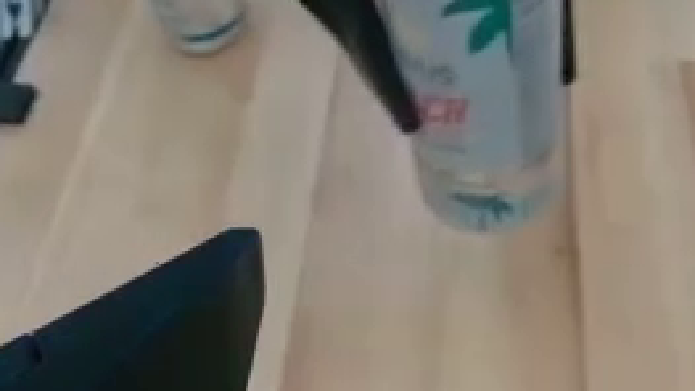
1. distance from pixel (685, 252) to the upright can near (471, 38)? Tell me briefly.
roughly 0.218 m
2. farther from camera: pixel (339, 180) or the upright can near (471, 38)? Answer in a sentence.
The farther one is pixel (339, 180).
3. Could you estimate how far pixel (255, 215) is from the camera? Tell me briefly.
Around 0.461 m.
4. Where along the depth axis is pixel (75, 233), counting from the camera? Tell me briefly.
Roughly 0.473 m from the viewpoint.
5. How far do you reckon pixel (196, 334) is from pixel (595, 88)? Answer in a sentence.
The distance is about 0.419 m.
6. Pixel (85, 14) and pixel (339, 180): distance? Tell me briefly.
Straight line: 0.219 m.
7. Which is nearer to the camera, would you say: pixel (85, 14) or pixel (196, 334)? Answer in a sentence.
Pixel (196, 334) is closer.
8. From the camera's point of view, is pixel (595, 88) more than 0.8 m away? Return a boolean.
false
